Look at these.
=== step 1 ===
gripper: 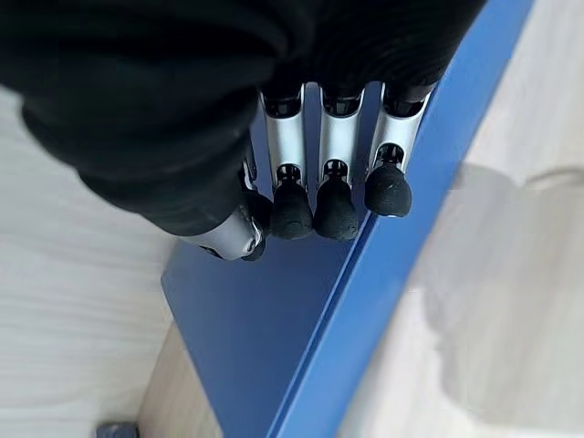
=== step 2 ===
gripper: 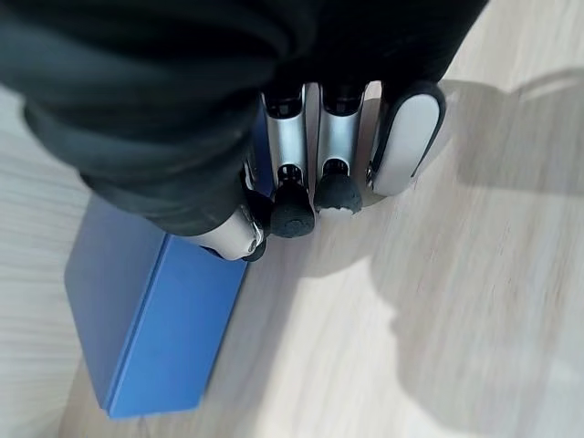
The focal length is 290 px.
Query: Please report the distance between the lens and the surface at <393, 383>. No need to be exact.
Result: ~12cm
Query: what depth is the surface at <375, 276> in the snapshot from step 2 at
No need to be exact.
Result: ~14cm
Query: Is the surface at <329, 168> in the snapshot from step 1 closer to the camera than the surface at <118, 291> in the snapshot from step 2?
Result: yes
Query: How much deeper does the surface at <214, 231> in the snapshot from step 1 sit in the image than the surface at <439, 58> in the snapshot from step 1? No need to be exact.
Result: ~2cm
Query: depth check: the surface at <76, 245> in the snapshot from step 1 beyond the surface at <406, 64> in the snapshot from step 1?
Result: yes
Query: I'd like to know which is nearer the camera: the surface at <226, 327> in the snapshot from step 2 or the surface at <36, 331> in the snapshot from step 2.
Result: the surface at <226, 327> in the snapshot from step 2
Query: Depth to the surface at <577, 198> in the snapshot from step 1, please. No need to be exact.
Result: ~14cm
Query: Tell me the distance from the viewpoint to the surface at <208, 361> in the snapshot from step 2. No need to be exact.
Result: ~18cm
